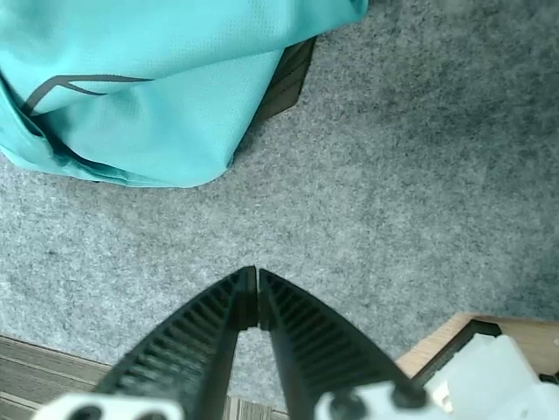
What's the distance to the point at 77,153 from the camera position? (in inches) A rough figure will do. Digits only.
8
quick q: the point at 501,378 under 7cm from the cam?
no
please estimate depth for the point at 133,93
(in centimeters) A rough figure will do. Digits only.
19
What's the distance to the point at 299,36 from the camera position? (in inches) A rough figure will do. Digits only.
6
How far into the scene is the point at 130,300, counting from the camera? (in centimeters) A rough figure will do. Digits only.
27
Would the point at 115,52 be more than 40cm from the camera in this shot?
no
